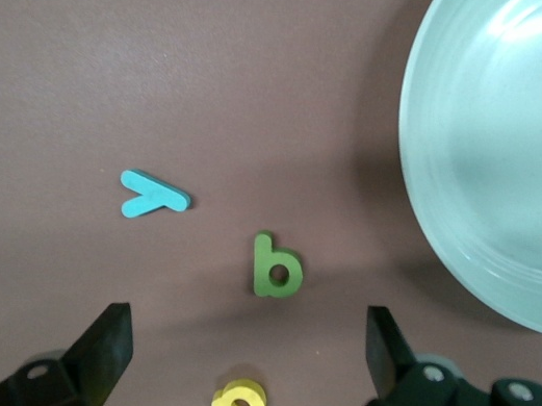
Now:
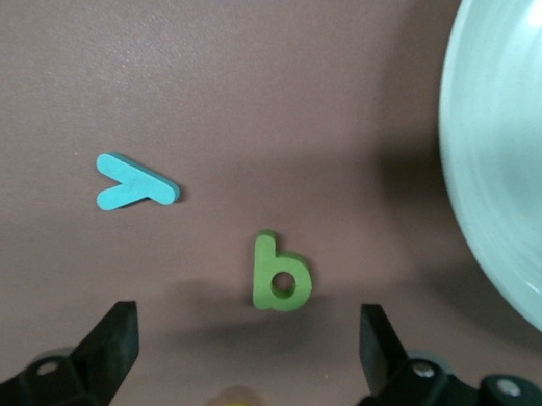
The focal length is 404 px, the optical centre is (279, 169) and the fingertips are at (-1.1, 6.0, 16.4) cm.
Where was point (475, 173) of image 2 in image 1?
[433, 177]
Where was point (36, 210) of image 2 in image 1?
[70, 219]
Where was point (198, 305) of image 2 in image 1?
[206, 295]
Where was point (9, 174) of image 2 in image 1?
[46, 189]
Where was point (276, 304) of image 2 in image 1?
[273, 291]
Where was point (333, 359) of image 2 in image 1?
[322, 338]
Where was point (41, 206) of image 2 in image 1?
[73, 215]
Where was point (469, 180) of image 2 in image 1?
[427, 185]
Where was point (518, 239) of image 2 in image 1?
[471, 232]
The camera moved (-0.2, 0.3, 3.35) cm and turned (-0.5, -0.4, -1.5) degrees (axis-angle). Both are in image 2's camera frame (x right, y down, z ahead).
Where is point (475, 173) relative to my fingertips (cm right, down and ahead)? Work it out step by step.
In image 1: (433, 177)
Lens distortion: small
Corrected for the turn = (433, 177) rotated by (0.5, 0.4, 1.5) degrees = (436, 178)
Shift in x = 436 - 475 = -39 px
Pixels from centre = 436 - 279 = 157 px
Depth = (focal length * move right - pixels from centre * move ahead) / shift = (404 * (-0.2) - 157 * 3.35) / (-39) = (-80.8 - 525.95) / (-39) = -606.75 / (-39) = 15.6 cm
Right of the camera = (x - centre x) * depth / focal length = (475 - 279) * 15.6 / 404 = 7.6 cm
Down from the camera = (y - centre y) * depth / focal length = (173 - 169) * 15.6 / 404 = 0.2 cm
Offset = (right, down, depth) - fingertips = (7.6, 0.2, 15.6) - (-1.1, 6.0, 16.4) = (8.7, -5.8, -0.8) cm
Between the fingers? no
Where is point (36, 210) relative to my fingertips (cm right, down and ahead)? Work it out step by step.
In image 1: (70, 219)
Lens distortion: small
Corrected for the turn = (70, 219) rotated by (0.5, 0.4, 1.5) degrees = (73, 210)
Shift in x = 73 - 36 = 37 px
Pixels from centre = 73 - 279 = -206 px
Depth = (focal length * move right - pixels from centre * move ahead) / shift = (404 * (-0.2) - (-206) * 3.35) / 37 = (-80.8 - (-690.1)) / 37 = 609.3 / 37 = 16.5 cm
Right of the camera = (x - centre x) * depth / focal length = (36 - 279) * 16.5 / 404 = -9.9 cm
Down from the camera = (y - centre y) * depth / focal length = (210 - 169) * 16.5 / 404 = 1.7 cm
Offset = (right, down, depth) - fingertips = (-9.9, 1.7, 16.5) - (-1.1, 6.0, 16.4) = (-8.8, -4.3, 0.1) cm
Between the fingers? no
